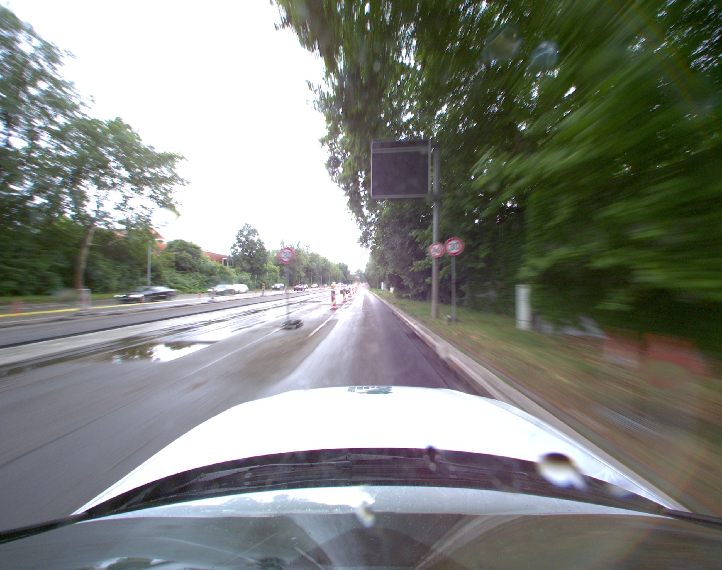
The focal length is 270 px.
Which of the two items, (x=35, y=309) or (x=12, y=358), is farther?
(x=35, y=309)

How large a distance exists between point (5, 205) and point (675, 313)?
40.4 metres

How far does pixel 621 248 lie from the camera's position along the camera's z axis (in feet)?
16.9

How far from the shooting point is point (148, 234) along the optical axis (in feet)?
88.2

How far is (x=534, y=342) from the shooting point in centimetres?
624

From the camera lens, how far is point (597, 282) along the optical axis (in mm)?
7158

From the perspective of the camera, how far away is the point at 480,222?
522 inches

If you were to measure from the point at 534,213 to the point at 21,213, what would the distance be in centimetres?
3398

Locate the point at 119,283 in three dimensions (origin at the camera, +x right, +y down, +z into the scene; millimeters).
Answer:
(-25428, 0, 27834)

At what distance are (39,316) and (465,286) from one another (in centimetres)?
2085

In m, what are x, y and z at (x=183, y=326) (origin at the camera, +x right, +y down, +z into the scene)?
(-7.09, 1.63, 10.51)

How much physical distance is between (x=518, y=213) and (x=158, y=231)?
31.0 metres

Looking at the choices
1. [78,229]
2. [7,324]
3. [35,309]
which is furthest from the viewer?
[78,229]

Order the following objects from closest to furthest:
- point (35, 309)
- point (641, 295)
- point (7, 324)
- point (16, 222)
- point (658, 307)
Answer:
point (658, 307)
point (641, 295)
point (7, 324)
point (35, 309)
point (16, 222)

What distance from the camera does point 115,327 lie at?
32.2 feet

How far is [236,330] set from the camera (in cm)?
929

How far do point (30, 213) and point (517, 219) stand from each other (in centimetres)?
3410

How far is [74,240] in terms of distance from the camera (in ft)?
91.7

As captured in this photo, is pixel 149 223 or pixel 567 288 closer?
pixel 567 288

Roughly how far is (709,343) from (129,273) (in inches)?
1599

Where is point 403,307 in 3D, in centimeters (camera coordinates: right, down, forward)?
(228, 147, 1652)

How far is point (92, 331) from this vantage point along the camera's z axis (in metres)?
9.04

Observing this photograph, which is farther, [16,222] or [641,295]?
[16,222]
